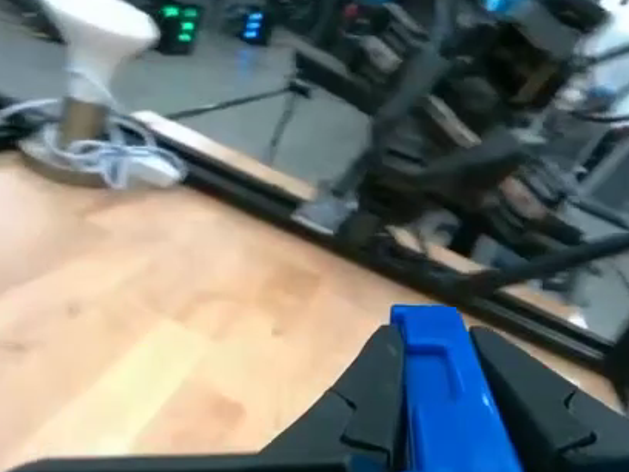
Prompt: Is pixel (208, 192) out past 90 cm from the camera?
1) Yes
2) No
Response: 2

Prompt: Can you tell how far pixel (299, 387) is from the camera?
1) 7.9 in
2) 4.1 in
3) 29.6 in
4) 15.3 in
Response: 4

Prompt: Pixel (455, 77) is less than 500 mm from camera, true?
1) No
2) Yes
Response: 2

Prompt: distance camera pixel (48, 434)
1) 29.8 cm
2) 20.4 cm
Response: 1

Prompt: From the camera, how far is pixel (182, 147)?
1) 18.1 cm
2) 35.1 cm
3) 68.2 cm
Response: 3

